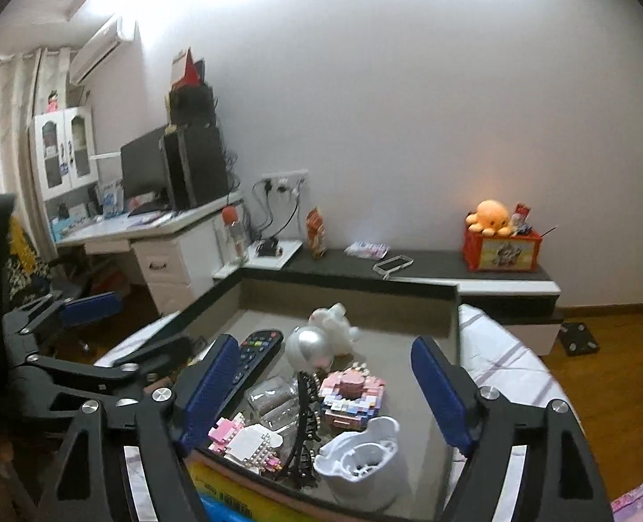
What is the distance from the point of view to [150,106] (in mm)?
1267

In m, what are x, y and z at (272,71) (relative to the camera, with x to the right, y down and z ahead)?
(-0.230, -0.891, 1.049)

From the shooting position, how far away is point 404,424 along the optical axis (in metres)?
0.182

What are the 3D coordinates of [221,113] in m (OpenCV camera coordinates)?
(-0.509, -0.759, 1.197)

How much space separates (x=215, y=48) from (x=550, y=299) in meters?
1.927

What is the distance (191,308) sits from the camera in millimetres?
284

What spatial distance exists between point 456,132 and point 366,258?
0.692 m

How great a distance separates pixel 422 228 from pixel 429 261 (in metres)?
0.174

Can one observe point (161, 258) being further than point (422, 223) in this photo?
No

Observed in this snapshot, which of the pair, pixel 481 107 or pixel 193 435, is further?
pixel 481 107

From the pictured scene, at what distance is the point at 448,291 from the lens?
26.3cm

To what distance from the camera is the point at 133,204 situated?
1.545m

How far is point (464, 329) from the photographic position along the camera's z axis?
0.273 metres

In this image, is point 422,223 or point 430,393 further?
point 422,223

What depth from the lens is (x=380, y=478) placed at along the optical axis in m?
0.114

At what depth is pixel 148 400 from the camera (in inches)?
2.46

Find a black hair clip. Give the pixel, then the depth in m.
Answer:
(304, 426), 0.171 m

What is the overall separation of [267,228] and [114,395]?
1.347 meters
